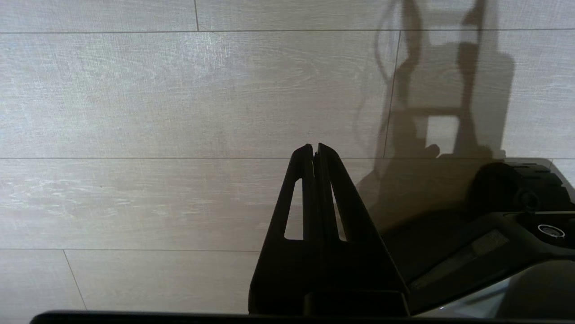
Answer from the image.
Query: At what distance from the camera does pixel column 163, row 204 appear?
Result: 53.6 centimetres or so.
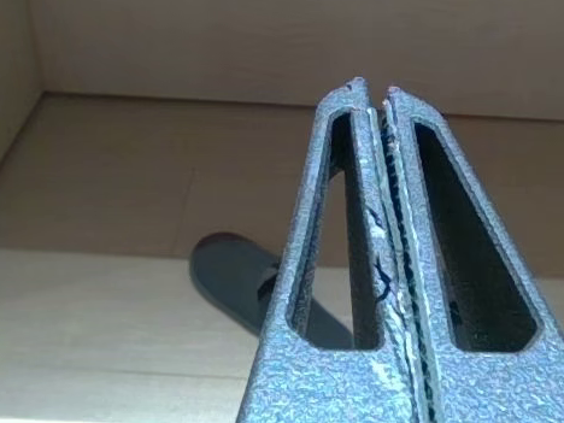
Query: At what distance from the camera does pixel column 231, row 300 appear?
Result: 102.7 centimetres or so.
